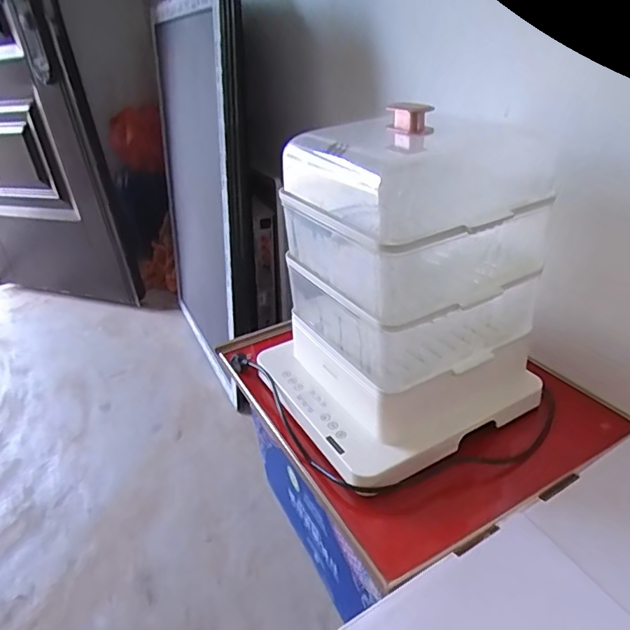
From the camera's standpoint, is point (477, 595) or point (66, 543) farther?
point (66, 543)

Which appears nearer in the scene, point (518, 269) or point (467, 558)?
point (467, 558)

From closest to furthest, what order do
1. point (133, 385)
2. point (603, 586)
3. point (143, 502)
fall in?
point (603, 586), point (143, 502), point (133, 385)

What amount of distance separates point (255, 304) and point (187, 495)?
611 millimetres

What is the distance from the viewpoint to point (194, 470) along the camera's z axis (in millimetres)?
1187

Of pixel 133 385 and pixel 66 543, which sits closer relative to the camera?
pixel 66 543

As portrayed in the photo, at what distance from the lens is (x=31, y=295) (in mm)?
2191

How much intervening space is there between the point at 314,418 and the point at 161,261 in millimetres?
1575

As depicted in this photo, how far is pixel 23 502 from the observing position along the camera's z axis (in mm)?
1133

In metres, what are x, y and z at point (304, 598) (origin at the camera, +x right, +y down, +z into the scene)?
(-0.019, 0.489, 0.863)

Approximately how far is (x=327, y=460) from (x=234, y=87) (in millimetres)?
836

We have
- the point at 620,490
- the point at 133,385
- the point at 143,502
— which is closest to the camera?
the point at 620,490

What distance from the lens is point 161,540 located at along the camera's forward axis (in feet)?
3.354

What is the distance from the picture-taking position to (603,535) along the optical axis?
20.84 inches

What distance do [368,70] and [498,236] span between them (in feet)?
2.101

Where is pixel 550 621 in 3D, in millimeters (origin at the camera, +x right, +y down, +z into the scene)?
(223, 291, 476)

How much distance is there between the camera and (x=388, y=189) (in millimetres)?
500

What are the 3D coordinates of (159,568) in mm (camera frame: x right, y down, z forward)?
(-301, 488, 967)

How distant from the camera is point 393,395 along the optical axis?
600mm

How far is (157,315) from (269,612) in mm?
1214

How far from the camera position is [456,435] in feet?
2.109

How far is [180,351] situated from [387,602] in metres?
1.327

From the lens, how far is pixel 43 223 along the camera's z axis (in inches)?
90.71
